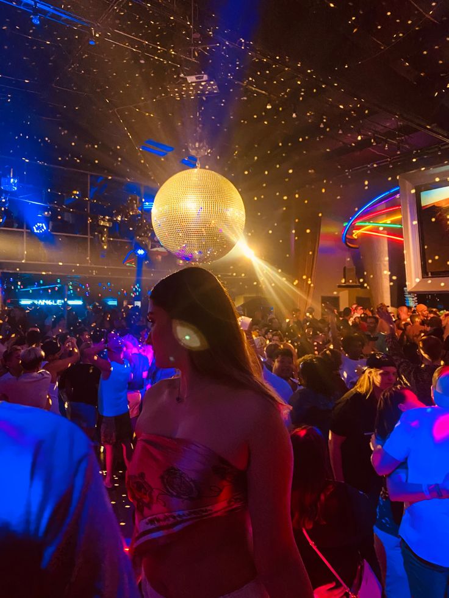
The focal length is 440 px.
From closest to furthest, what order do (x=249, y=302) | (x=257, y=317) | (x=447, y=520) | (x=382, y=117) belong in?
(x=447, y=520) → (x=382, y=117) → (x=257, y=317) → (x=249, y=302)

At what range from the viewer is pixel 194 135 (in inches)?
253

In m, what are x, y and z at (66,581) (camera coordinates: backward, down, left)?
(-0.49, 0.31, 0.18)

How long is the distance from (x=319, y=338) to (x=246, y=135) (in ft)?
11.1

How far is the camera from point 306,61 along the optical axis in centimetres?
401

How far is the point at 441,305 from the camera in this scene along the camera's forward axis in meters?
9.76

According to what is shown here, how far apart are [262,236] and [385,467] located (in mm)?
9866

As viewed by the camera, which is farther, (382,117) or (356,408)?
(382,117)

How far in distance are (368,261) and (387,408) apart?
27.1 ft

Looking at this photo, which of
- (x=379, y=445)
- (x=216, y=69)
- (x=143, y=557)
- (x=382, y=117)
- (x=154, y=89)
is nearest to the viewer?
(x=143, y=557)

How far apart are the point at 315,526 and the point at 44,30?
15.1 ft

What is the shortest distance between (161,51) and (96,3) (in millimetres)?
725

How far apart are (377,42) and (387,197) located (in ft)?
12.7

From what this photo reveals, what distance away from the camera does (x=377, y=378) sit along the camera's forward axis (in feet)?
10.0

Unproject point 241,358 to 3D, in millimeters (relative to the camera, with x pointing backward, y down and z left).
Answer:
(-1197, 160, -45)

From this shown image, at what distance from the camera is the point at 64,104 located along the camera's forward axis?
5.92 metres

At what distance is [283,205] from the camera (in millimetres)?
10312

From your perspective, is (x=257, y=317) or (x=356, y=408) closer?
(x=356, y=408)

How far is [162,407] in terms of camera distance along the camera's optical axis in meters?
1.26

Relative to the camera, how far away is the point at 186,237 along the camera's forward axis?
10.9ft

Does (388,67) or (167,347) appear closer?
(167,347)

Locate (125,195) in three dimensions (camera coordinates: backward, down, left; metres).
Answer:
(-11.97, -2.79, 2.68)

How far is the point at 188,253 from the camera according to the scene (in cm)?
348
